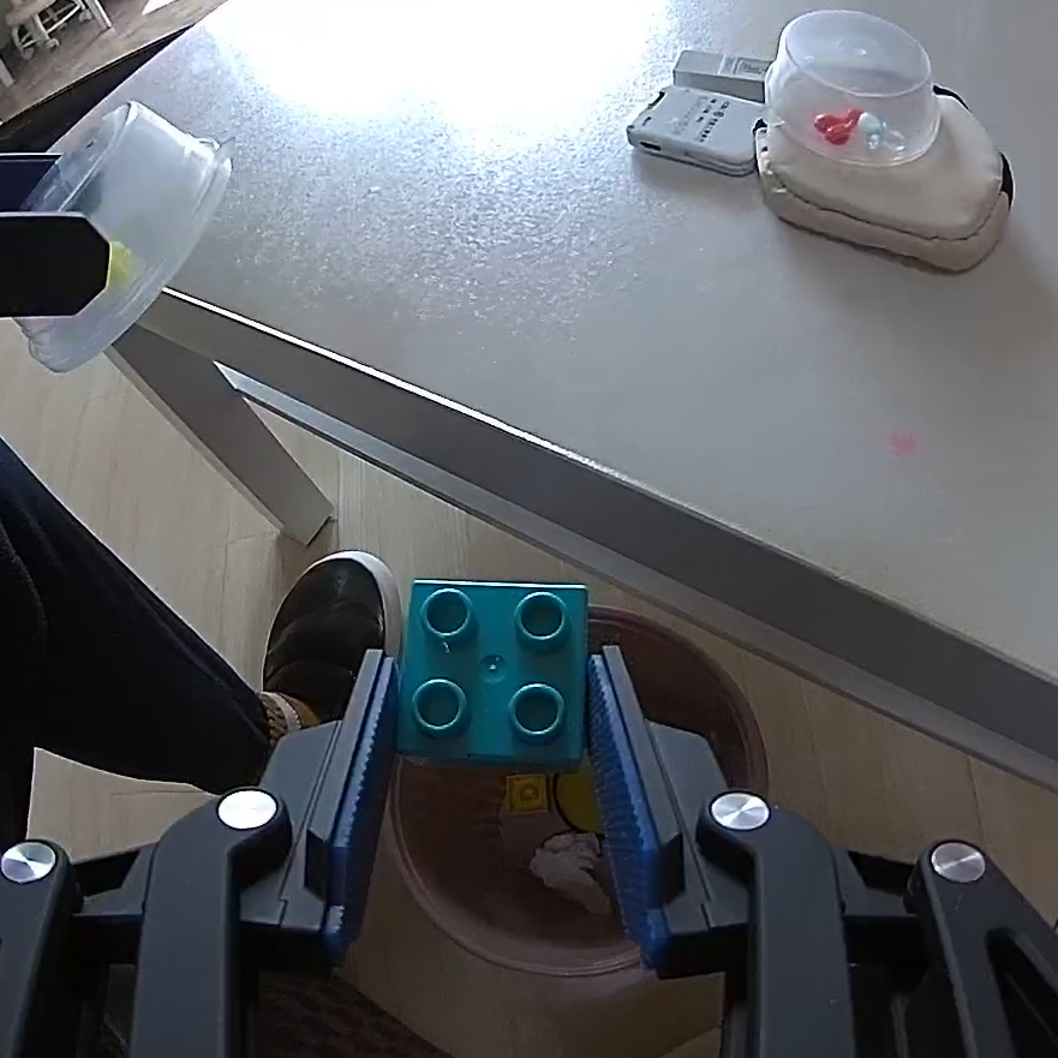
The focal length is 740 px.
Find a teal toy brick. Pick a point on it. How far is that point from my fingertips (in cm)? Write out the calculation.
Where the fingertips would meet: at (493, 695), depth ~ 12.9 cm
Teal toy brick: at (494, 681), depth ~ 11.9 cm
Forward = object depth - fingertip depth = 11.9 - 12.9 = -1.0 cm
Right of the fingertips ~ 0.0 cm
Down from the fingertips ~ -0.5 cm
Total distance = sqrt(forward**2 + right**2 + down**2) = sqrt((-1.0)**2 + 0.0**2 + (-0.5)**2) = 1.1 cm
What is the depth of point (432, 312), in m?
0.22
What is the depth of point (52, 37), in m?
1.94
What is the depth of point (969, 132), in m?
0.18
